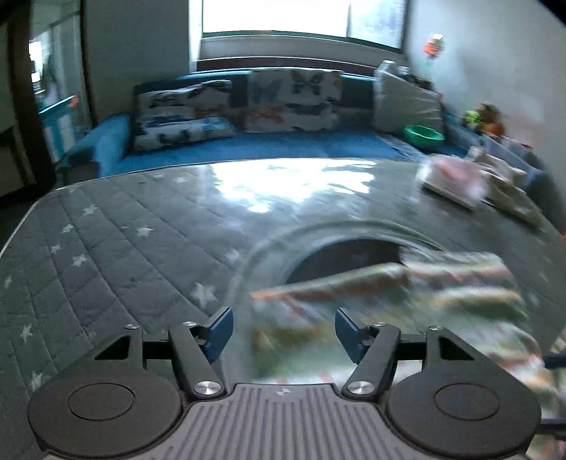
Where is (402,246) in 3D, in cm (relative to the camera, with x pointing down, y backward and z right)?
(-0.2, -31.3, 15.1)

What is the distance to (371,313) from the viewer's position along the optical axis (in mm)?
237

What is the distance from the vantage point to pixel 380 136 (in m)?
1.58

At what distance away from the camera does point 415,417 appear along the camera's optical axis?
4.6 centimetres

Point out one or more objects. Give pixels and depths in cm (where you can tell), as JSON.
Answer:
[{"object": "quilted star-print table", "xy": [105, 247], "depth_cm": 28.0}, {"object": "round glass inset", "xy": [318, 244]}]

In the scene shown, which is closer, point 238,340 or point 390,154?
point 238,340

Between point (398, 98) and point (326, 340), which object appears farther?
point (398, 98)

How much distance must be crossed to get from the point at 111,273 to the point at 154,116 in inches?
57.91

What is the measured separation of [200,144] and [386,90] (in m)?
1.34

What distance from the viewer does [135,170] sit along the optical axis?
1089mm

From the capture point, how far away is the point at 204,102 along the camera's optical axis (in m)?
1.38

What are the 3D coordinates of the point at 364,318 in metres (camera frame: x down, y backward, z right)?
(0.067, -0.234, 0.075)

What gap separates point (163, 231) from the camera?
30.8 centimetres

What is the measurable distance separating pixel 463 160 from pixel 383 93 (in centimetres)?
155.0

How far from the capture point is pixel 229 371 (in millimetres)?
191

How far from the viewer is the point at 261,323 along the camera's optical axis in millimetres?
225

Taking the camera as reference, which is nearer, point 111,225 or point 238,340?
point 238,340

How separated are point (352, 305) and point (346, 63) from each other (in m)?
2.31
